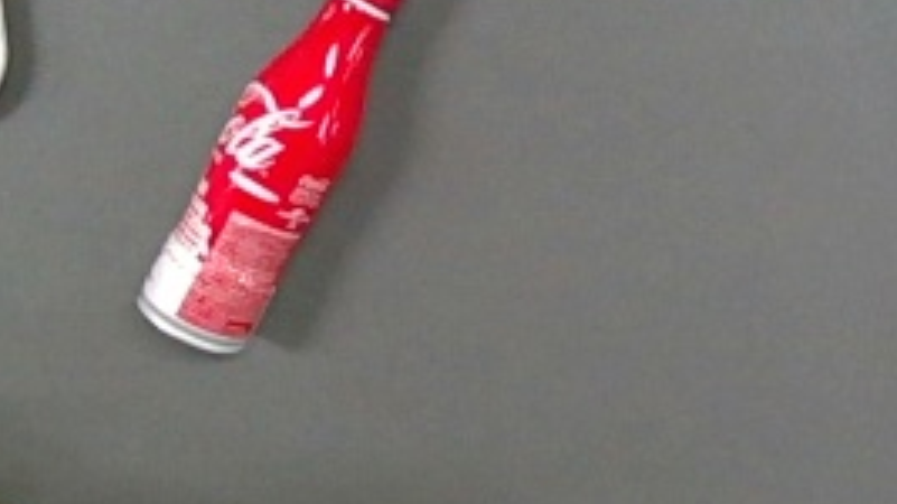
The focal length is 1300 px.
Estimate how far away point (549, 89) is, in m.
0.592
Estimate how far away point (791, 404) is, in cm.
61.8
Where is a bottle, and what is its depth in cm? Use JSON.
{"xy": [287, 142], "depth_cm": 54.6}
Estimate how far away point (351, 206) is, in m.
0.603
